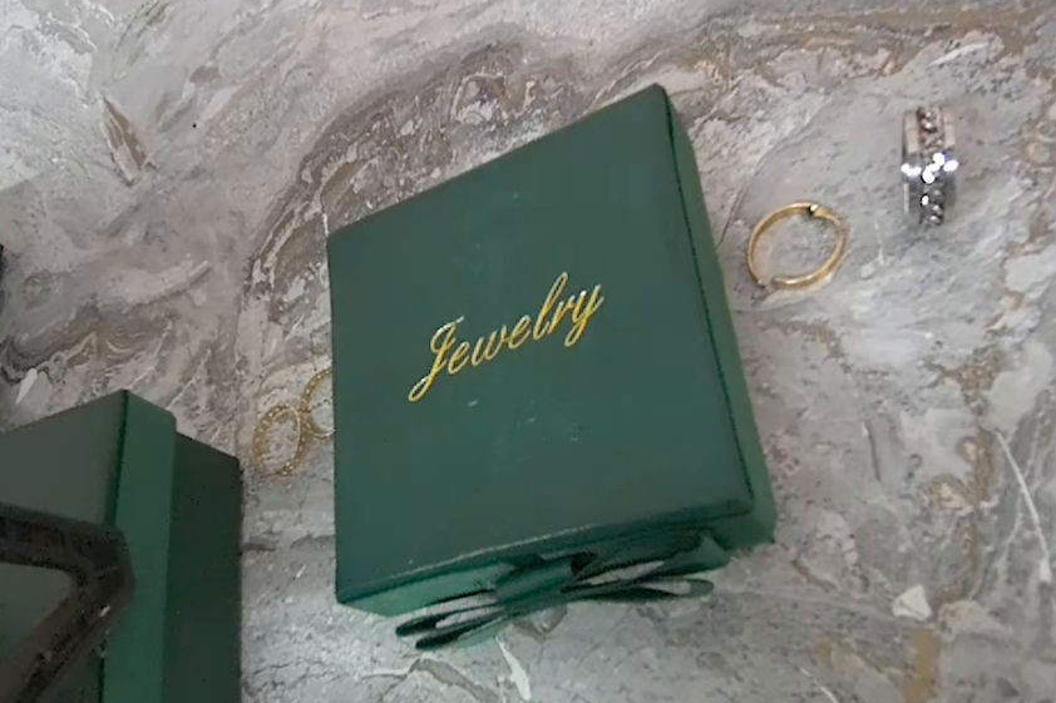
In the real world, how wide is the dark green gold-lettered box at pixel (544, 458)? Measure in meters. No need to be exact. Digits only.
0.09
